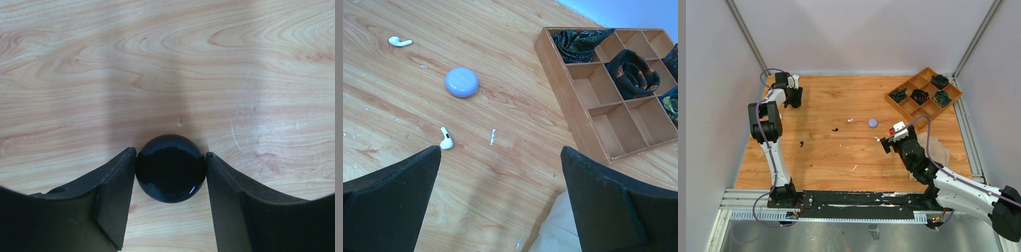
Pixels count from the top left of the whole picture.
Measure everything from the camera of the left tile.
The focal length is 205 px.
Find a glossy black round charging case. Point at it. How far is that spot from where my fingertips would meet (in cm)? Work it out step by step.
Where the fingertips would meet: pixel (169, 153), depth ≈ 14.9 cm
Glossy black round charging case: pixel (170, 167), depth ≈ 13.3 cm
Ahead = object depth - fingertip depth = 13.3 - 14.9 = -1.6 cm
Right of the fingertips ≈ 0.1 cm
Down from the fingertips ≈ 0.7 cm
Straight-line distance = sqrt(ahead^2 + right^2 + down^2) = sqrt((-1.6)^2 + 0.1^2 + 0.7^2) = 1.7 cm
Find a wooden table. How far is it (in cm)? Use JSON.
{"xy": [167, 63], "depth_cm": 14.0}
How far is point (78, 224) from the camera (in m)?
0.060
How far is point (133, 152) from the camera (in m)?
0.140
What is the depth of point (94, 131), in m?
0.153
